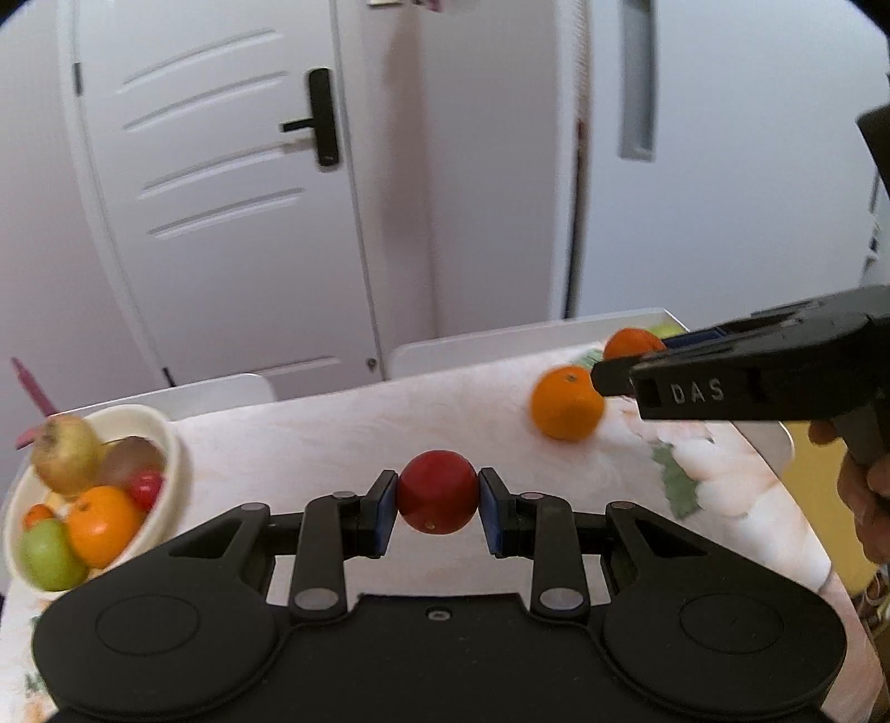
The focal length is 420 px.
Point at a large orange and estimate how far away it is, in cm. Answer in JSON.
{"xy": [567, 405], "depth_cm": 27.8}
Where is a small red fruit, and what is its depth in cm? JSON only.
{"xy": [437, 493], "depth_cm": 13.0}
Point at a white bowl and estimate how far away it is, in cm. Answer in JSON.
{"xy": [115, 422], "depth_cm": 29.8}
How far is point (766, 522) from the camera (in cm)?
21.4
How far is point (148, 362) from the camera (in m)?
1.160
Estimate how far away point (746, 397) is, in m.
0.085
